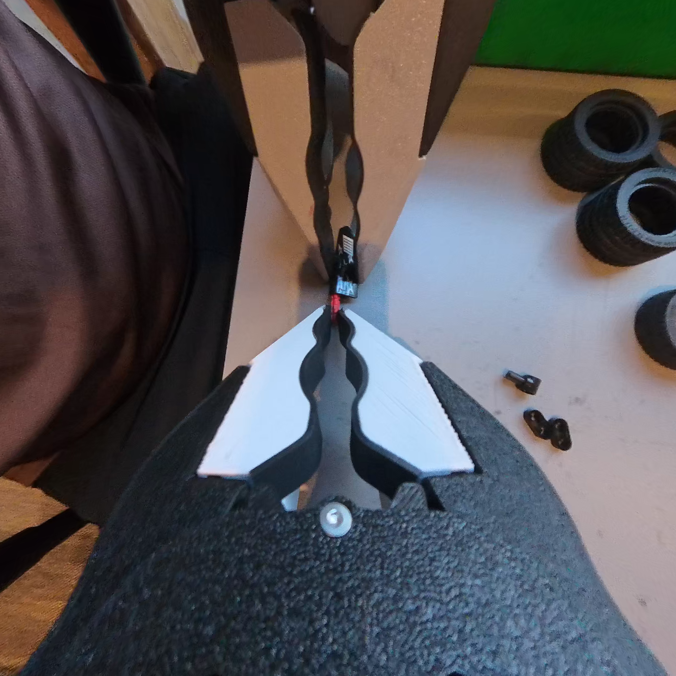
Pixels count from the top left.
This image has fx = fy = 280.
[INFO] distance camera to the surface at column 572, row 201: 16 centimeters
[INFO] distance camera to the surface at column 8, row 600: 76 centimeters
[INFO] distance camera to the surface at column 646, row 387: 14 centimeters
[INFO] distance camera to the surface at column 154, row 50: 56 centimeters
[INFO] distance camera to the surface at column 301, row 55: 9 centimeters
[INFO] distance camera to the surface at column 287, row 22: 9 centimeters
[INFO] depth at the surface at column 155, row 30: 55 centimeters
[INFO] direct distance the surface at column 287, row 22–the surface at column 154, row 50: 75 centimeters
